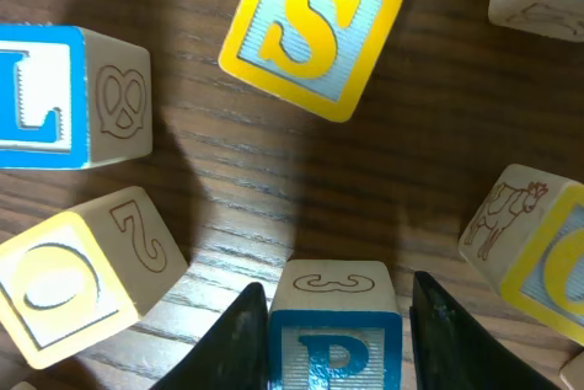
Question: What does the light-wood cube at (79, 274) measure across? In centimetres, please. Number only.
Answer: 2.9

Question: Tell me the distance from the viewpoint to the yellow-faced cube at (316, 12). In centimetres, please. Number only.
Answer: 8.0

Question: Determine the distance from the light-wood cube at (79, 274) to the yellow-faced cube at (316, 12). In centimetres, please. Number only.
Answer: 7.7

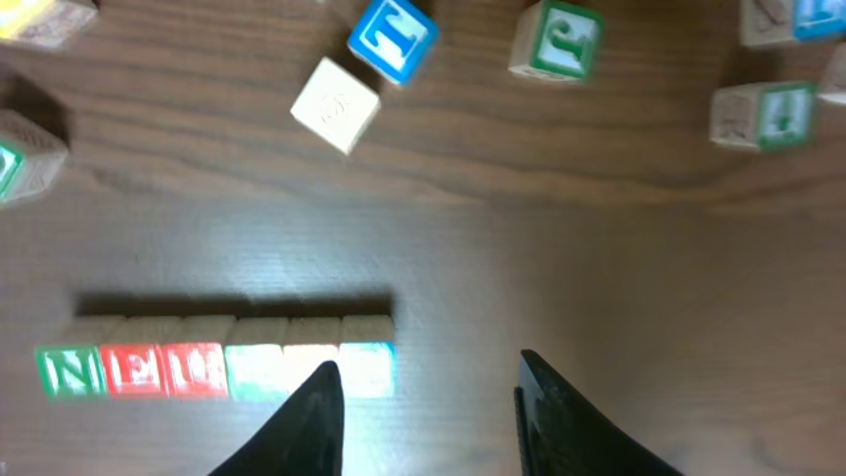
Question: What does the red block at (194, 365) measure across? In centimetres, please. Number only.
Answer: 3.1

Question: Tell me the distance from the viewpoint to the blue cube at (394, 33). In centimetres, please. Number only.
Answer: 18.8

Question: Determine the distance from the blue cube at (394, 33) to the light-wood cube at (33, 152). In centimetres, please. Number only.
Answer: 17.2

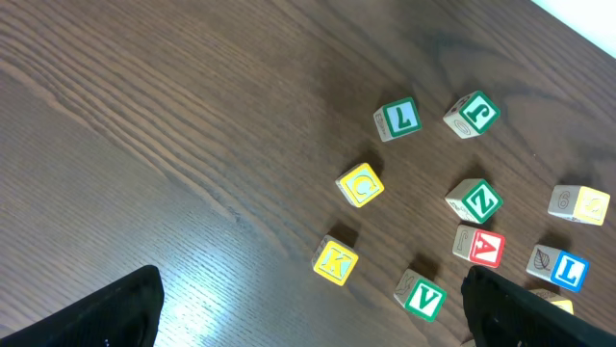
Question: What does the yellow-faced cube at (360, 184) measure across? In centimetres, please. Number only.
Answer: 3.3

Question: Tell me the distance from the viewpoint to the yellow-faced cube at (360, 184). In centimetres, please. Number only.
Answer: 27.5

Question: Determine the distance from the light-wood cube at (397, 116) to the yellow-faced cube at (360, 184). In centimetres, please. Number only.
Answer: 7.0

